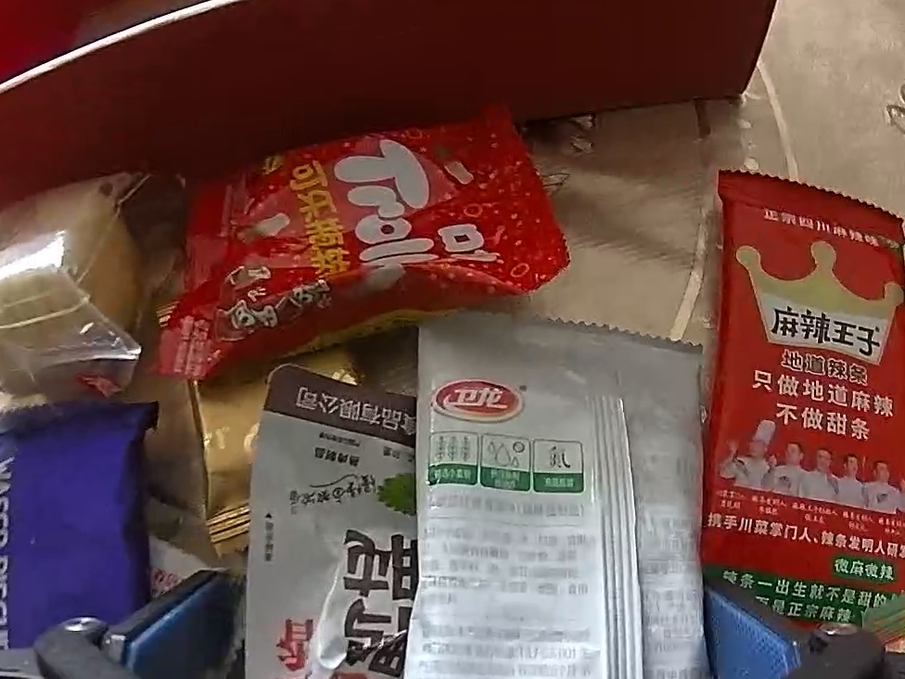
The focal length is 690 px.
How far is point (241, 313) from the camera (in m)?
0.155
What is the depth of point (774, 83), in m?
0.212
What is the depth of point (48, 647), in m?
0.080
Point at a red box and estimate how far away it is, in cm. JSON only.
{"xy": [361, 47], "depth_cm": 16.2}
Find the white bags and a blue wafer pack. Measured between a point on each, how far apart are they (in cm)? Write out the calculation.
White bags: pixel (528, 548), depth ≈ 12.4 cm
Blue wafer pack: pixel (27, 511), depth ≈ 13.3 cm
Difference across the image ≈ 11.0 cm
Depth difference = 13.3 − 12.4 = 0.9 cm
Distance = √(difference across the image² + depth difference²) = √(11.0² + 0.9²) = 11.0 cm
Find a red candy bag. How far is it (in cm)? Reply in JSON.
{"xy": [361, 242], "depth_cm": 16.2}
